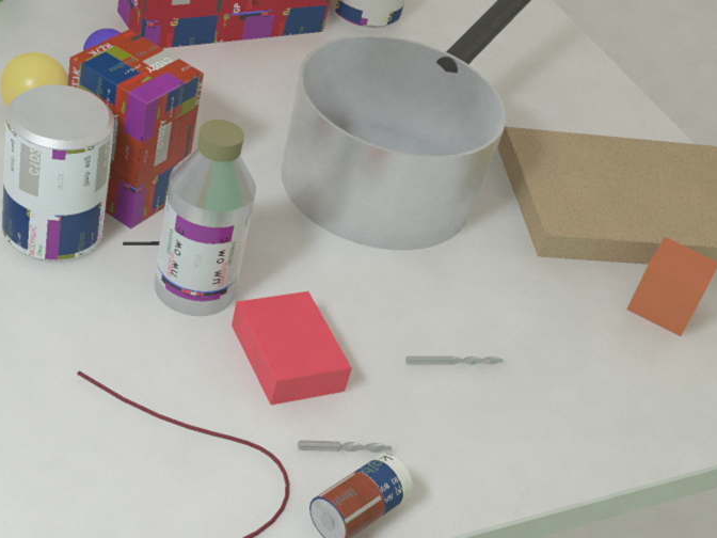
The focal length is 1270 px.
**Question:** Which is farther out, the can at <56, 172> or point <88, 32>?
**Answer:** Point <88, 32>

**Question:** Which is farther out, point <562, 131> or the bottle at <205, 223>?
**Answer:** Point <562, 131>

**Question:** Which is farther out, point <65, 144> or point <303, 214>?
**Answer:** Point <303, 214>

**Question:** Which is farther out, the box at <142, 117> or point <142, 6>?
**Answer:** Point <142, 6>

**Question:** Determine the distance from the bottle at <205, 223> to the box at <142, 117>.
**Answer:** 103 millimetres

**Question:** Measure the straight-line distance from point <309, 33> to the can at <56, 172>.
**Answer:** 440 millimetres

